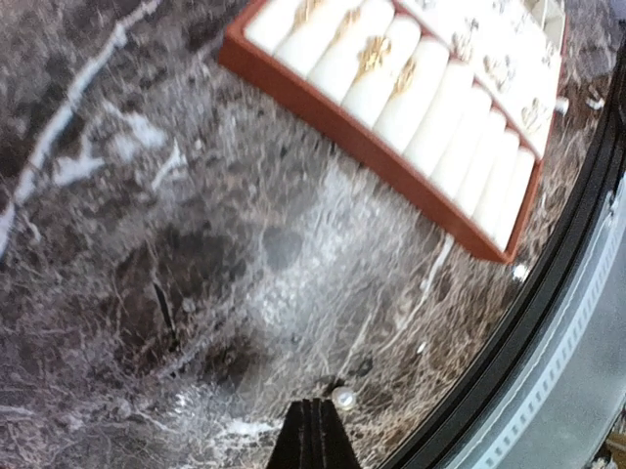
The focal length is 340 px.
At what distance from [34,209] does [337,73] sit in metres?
0.117

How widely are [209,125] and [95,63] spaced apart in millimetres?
51

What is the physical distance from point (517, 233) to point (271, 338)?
0.126 m

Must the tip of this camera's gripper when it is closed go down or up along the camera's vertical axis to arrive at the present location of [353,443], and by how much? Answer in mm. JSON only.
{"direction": "down", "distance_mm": 50}

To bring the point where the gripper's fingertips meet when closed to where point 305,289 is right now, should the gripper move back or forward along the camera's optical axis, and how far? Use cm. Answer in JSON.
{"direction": "forward", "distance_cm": 3.7}

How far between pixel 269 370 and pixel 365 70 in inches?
4.70

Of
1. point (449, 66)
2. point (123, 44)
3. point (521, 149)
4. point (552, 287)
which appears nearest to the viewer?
point (123, 44)

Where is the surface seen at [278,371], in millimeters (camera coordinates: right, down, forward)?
(-11, 55, 128)

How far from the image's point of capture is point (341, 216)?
5.23 inches

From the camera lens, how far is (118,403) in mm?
106

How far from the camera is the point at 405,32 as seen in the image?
11.2 cm

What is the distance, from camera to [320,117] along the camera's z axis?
0.372 ft

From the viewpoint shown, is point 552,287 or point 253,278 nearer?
point 253,278

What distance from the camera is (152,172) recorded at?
10.7cm

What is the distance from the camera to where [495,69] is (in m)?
0.129

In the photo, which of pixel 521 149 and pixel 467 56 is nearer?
pixel 467 56

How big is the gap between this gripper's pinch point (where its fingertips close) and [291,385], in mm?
40

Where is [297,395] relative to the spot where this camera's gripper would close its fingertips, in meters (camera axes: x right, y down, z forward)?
(-0.005, 0.014, 0.040)

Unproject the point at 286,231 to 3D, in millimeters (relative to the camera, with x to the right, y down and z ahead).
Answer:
(-7, -2, 125)

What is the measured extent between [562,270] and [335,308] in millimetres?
195

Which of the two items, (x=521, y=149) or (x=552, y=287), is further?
(x=552, y=287)

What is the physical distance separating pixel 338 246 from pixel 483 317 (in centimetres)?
10.4

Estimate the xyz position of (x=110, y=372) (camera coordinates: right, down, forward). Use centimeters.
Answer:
(-7.3, 5.2, 10.5)

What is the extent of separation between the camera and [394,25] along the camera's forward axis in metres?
0.111

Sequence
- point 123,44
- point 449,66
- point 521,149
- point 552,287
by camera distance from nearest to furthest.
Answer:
point 123,44 < point 449,66 < point 521,149 < point 552,287

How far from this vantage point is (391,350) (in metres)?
0.147

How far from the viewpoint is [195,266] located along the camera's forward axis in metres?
0.114
